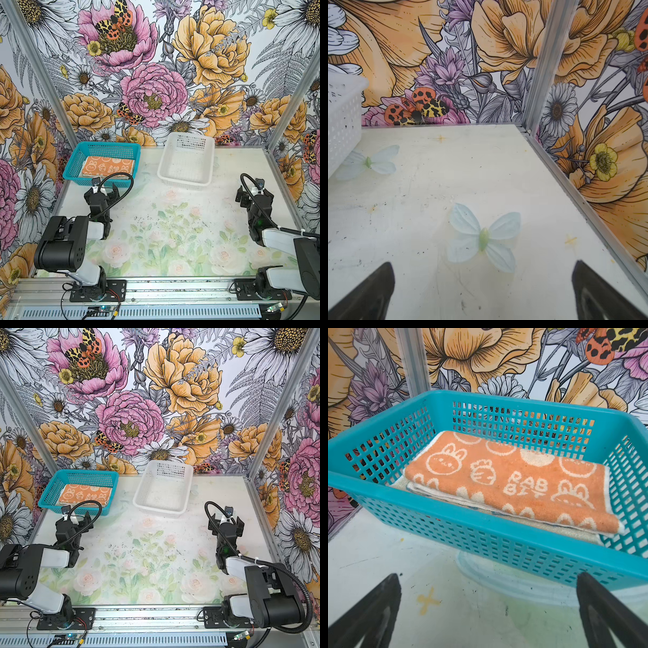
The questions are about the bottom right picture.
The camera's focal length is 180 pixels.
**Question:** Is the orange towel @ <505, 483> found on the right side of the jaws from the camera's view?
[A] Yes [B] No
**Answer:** [A] Yes

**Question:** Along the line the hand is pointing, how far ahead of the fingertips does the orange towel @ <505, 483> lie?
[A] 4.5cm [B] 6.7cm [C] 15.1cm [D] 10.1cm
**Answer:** [C] 15.1cm

